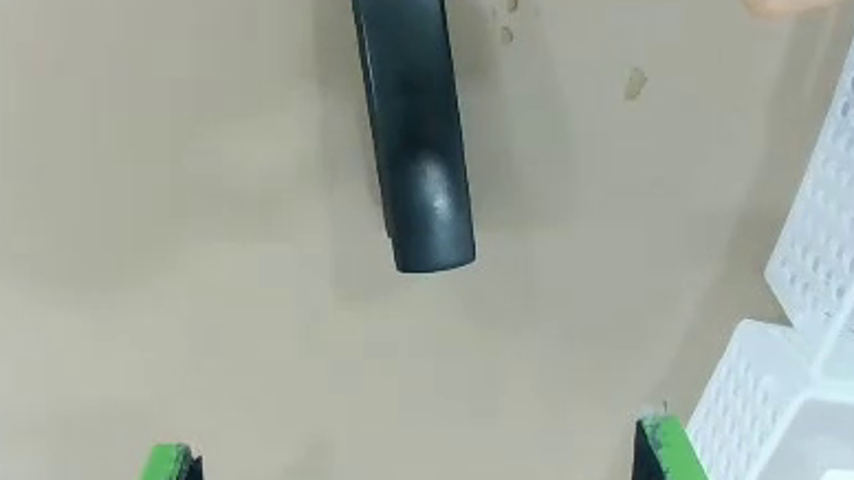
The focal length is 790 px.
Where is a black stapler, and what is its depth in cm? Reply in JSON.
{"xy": [408, 95], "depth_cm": 25.0}
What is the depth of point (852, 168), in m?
0.271
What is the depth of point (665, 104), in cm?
29.8
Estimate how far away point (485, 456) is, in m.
0.371
